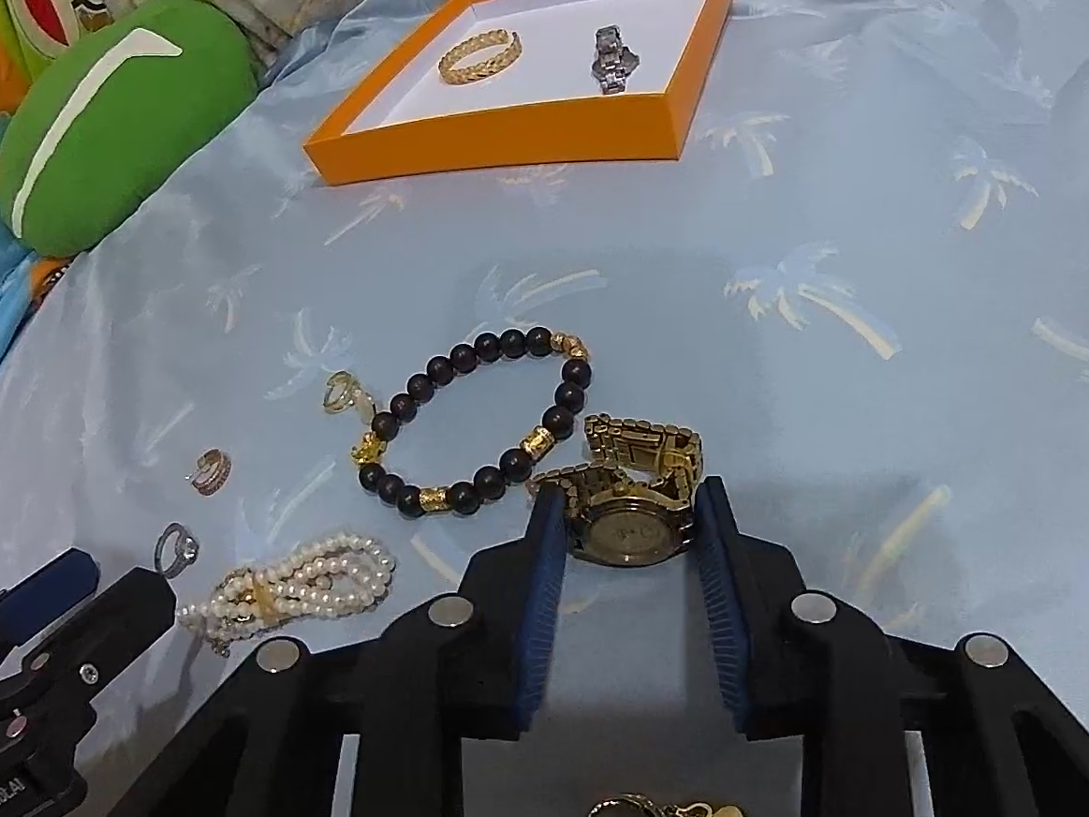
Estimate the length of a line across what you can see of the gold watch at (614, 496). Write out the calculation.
True size ≈ 3.4 cm
Endpoints: (603, 564), (627, 419)
Apparent size = sqrt((627 - 603)^2 + (564 - 419)^2) = 147 px
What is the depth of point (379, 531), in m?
0.141
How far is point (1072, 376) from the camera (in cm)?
12.4
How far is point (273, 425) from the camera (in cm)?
17.5
